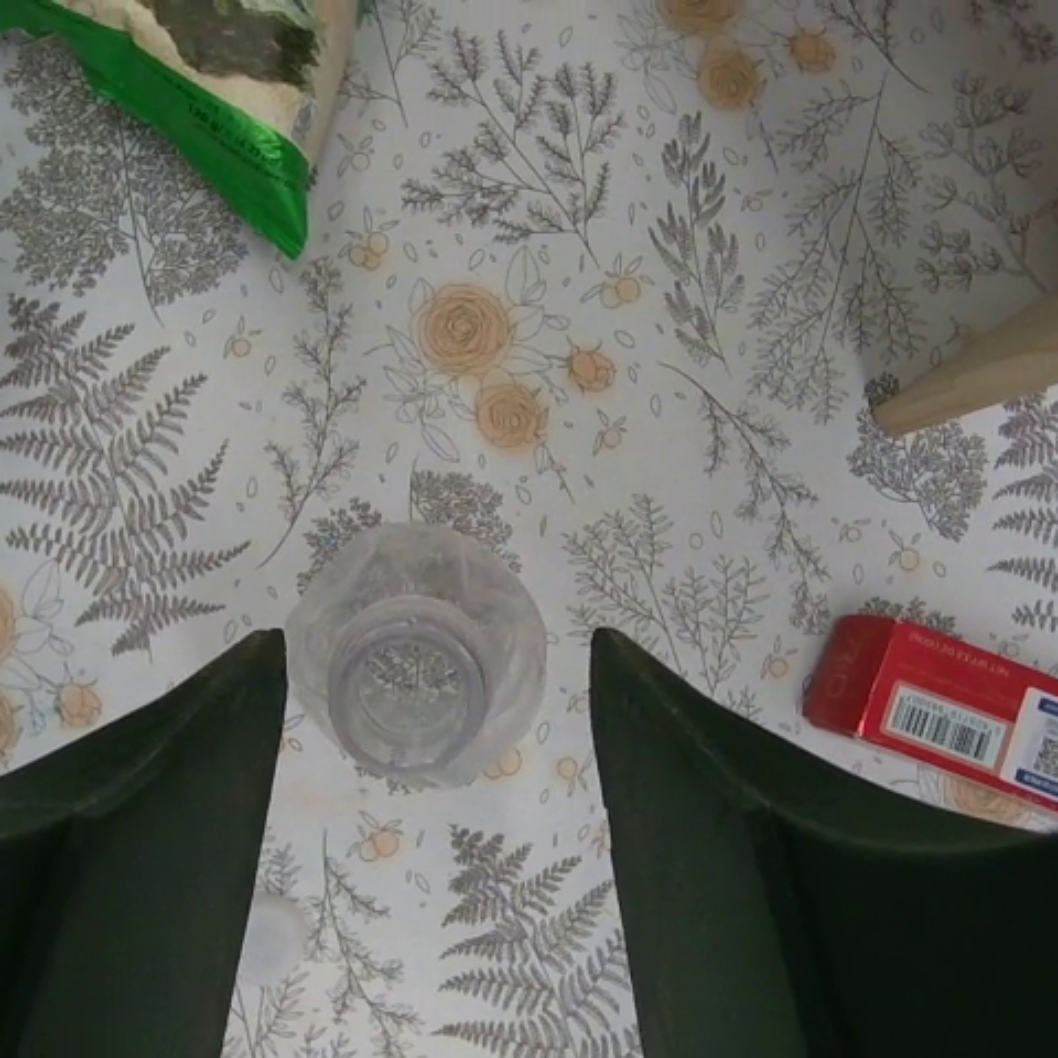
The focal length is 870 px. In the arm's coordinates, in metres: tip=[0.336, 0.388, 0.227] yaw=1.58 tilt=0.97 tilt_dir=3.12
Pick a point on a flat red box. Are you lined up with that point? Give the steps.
Flat red box: pixel (984, 715)
Spot straight below the gripper: (434, 647)
Offset right in the picture ≈ 0.206 m
Offset up in the picture ≈ -0.030 m
Picture right, in the arm's axes = (cos(yaw), sin(yaw)) = (cos(1.58), sin(1.58)) = (-0.009, 1.000)
Picture up, in the arm's axes = (-sin(yaw), cos(yaw)) = (-1.000, -0.009)
Move = offset right × picture right + offset up × picture up = 0.206 × (-0.009, 1.000) + (-0.030) × (-1.000, -0.009) = (0.028, 0.206) m
New position = tip + move = (0.336, 0.388) + (0.028, 0.206) = (0.364, 0.594) m
Length of the move = √(0.028² + 0.206²) = 0.208 m
Lined up (within 0.02 m)? 0.208 ≥ 0.02, so no
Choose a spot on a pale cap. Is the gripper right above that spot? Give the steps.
Pale cap: pixel (272, 933)
Spot straight below the gripper: (434, 647)
Offset right in the picture ≈ -0.061 m
Offset up in the picture ≈ -0.118 m
Picture right, in the arm's axes = (cos(yaw), sin(yaw)) = (cos(1.58), sin(1.58)) = (-0.009, 1.000)
Picture up, in the arm's axes = (-sin(yaw), cos(yaw)) = (-1.000, -0.009)
Move = offset right × picture right + offset up × picture up = -0.061 × (-0.009, 1.000) + (-0.118) × (-1.000, -0.009) = (0.119, -0.060) m
New position = tip + move = (0.336, 0.388) + (0.119, -0.060) = (0.455, 0.328) m
Length of the move = √(0.119² + (-0.060)²) = 0.133 m
Lined up (within 0.02 m)? 0.133 ≥ 0.02, so no
